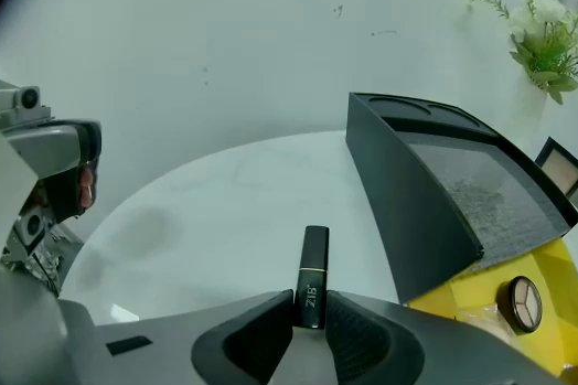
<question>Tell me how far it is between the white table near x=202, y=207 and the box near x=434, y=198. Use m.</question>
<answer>0.225</answer>
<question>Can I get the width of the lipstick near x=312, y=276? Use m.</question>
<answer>0.019</answer>
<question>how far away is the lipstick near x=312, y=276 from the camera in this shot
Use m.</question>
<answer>0.110</answer>
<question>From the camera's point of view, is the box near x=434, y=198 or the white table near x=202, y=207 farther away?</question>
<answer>white table</answer>
